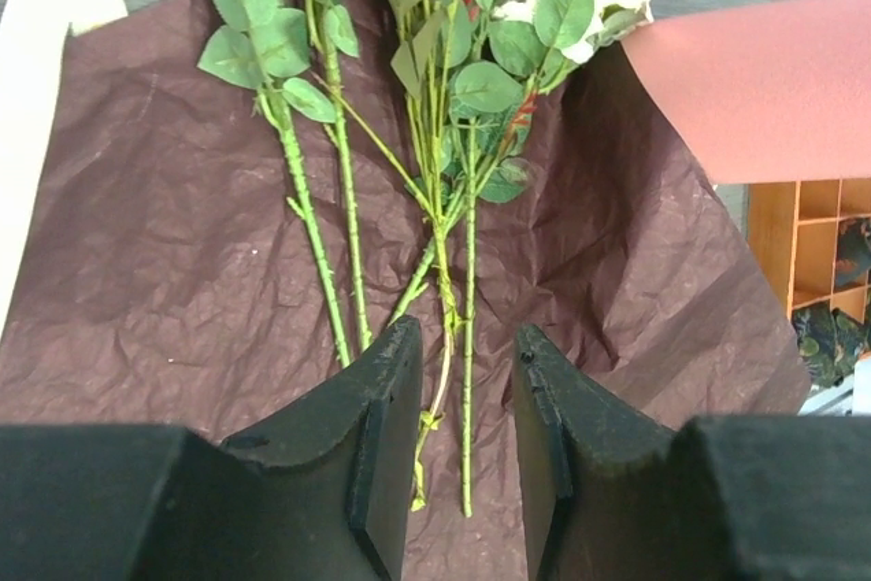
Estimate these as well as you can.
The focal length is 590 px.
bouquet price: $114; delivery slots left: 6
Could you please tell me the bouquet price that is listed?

$114

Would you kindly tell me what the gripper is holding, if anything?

Nothing; it appears to be empty.

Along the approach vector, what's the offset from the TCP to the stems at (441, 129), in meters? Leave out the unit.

0.205

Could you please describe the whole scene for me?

Several cut stems with green leaves lie on a sheet of crinkled dark brown paper, with some white petals visible at the top. Two dark gripper fingers reach in from the bottom of the view. On the right there is a pink sheet and an orange-brown compartmented tray or shelf.

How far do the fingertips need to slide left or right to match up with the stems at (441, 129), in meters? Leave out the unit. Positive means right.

-0.017

